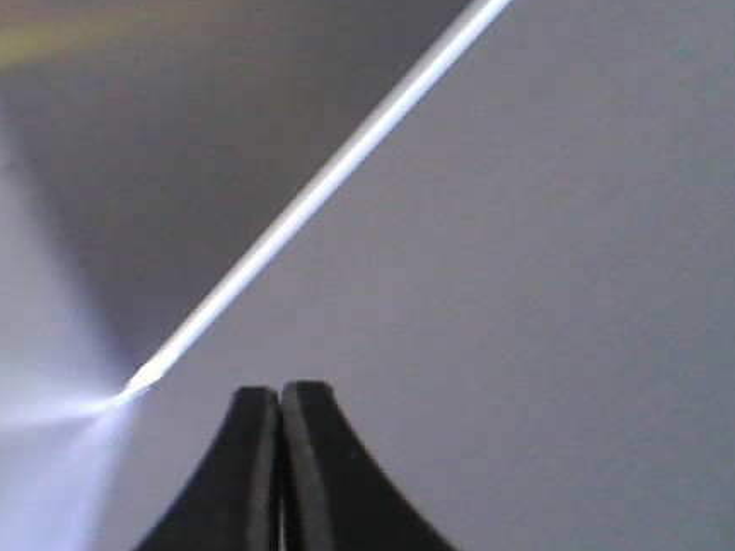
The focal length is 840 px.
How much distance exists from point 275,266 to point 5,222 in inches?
24.43

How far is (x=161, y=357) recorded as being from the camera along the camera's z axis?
0.879m

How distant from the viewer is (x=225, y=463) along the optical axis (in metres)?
0.099

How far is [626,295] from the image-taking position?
456mm

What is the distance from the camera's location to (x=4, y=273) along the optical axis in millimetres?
1135

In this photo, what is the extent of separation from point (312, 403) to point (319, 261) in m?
0.547

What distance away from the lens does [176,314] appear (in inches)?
32.96

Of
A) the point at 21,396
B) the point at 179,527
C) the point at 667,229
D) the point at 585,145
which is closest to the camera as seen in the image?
the point at 179,527

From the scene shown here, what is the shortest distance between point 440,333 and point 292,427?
1.507 ft

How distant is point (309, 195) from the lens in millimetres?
605

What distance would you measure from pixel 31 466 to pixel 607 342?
837 millimetres

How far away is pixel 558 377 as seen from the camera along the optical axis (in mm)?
474

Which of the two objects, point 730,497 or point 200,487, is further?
point 730,497

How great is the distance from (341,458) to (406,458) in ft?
1.519

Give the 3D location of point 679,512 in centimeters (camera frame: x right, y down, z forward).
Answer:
(13.5, 10.3, 39.2)

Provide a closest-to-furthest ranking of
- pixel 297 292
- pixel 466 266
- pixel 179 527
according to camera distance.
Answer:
pixel 179 527 < pixel 466 266 < pixel 297 292

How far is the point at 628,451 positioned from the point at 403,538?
1.178 ft

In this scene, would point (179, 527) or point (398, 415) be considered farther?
point (398, 415)

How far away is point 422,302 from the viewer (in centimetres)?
59.3

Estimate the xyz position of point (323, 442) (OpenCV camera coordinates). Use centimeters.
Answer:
(-0.6, 2.1, 10.6)

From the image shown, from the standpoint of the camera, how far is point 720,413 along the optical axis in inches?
15.50

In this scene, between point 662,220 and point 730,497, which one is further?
point 662,220

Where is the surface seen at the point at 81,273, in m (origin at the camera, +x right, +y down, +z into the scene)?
(-0.345, -0.001, 0.983)
